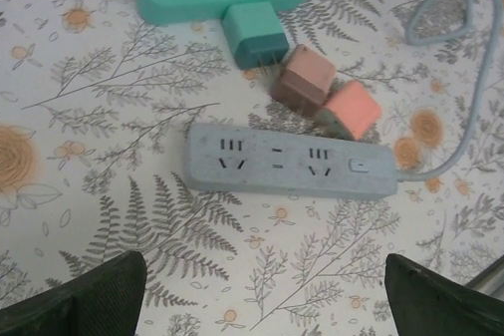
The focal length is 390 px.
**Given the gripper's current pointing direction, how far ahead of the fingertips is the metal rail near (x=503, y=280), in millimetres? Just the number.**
116

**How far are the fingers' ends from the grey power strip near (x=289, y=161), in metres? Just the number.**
0.157

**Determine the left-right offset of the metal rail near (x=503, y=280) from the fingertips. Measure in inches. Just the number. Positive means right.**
9.4

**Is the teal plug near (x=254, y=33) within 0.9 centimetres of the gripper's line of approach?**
nope

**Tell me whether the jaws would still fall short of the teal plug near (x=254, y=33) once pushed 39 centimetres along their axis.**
nope

